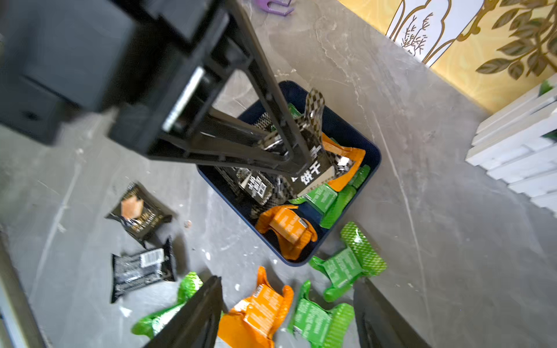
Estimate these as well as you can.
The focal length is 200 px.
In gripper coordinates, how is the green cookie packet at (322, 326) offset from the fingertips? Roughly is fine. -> 45 mm to the right, 166 mm down, 70 mm forward
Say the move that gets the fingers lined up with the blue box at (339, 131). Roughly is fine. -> 83 mm to the right, 11 mm up
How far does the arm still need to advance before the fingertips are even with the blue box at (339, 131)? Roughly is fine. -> 230 mm
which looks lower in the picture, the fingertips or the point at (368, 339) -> the point at (368, 339)
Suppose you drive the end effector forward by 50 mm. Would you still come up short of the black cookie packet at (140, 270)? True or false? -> true
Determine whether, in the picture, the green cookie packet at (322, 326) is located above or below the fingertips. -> below
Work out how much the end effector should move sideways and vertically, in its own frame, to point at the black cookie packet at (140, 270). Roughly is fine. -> 177 mm to the left, 117 mm down
